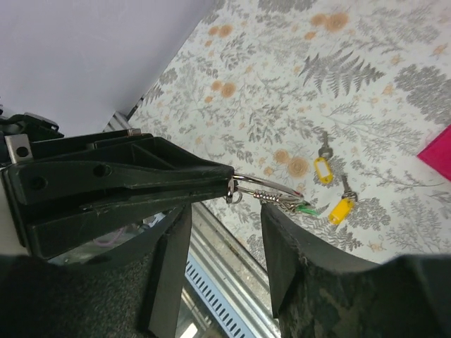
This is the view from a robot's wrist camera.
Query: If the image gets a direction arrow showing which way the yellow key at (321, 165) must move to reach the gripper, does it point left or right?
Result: left
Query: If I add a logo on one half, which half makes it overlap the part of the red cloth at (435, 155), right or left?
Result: right
